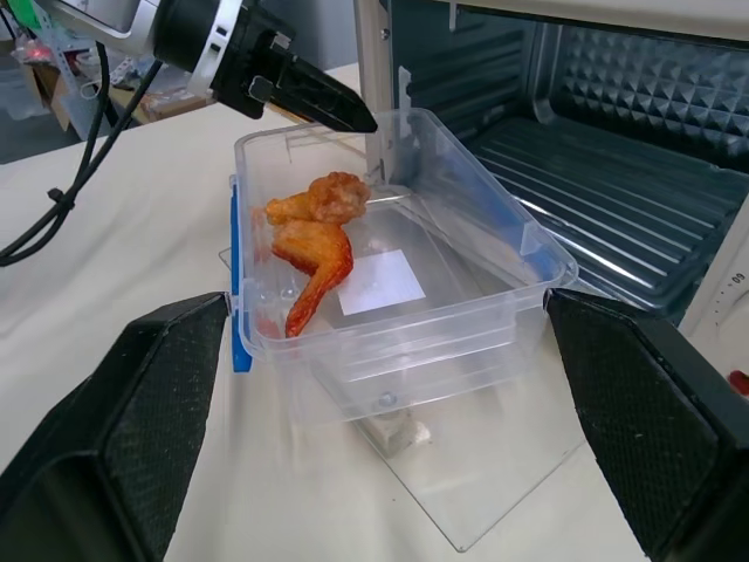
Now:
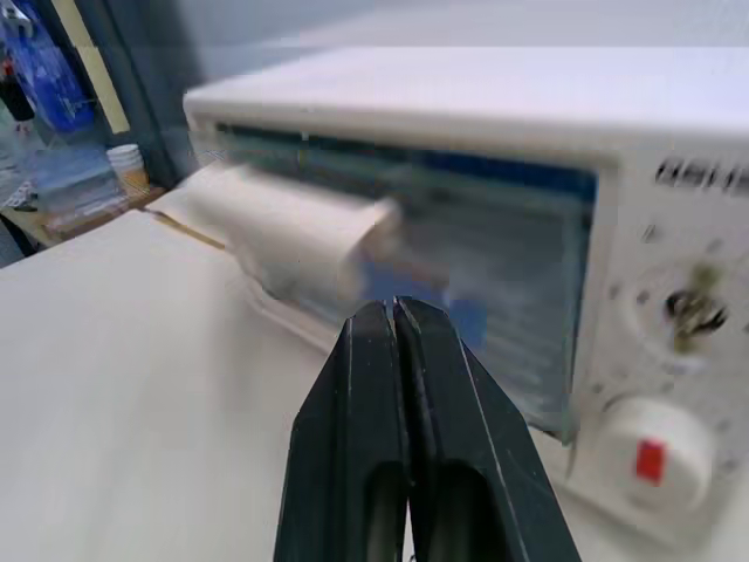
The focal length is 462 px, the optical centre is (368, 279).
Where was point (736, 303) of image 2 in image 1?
out of view
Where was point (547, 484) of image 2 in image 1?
on the gripper
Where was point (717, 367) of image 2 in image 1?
out of view
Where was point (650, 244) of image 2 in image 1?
out of view
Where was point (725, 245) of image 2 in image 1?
out of view
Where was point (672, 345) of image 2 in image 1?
out of view
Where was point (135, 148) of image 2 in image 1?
hidden
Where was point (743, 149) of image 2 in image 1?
out of view
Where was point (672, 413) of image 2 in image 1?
out of view
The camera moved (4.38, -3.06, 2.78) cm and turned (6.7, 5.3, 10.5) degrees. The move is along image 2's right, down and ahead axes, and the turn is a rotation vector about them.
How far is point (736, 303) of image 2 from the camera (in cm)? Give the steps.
Match in image 1: out of view, so can't triangulate
Depth by eye ≈ 13.0 cm
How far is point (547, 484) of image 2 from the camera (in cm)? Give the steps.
Match in image 1: it moves with the camera, so can't triangulate
Depth by eye ≈ 5.9 cm
